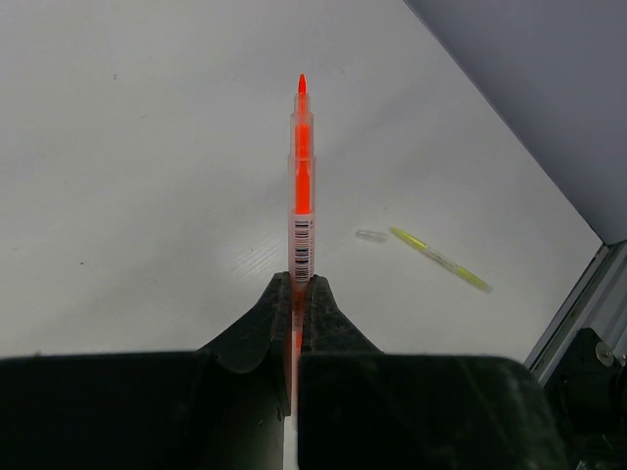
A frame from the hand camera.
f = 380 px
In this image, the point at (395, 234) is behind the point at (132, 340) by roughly 13.3 centimeters.
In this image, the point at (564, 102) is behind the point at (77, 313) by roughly 26.2 centimeters.
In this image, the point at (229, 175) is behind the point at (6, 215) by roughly 8.4 centimeters.
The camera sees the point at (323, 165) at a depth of 43.0 centimeters.
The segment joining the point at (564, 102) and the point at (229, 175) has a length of 50.3 centimeters.
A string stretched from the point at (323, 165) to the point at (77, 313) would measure 27.5 centimeters.
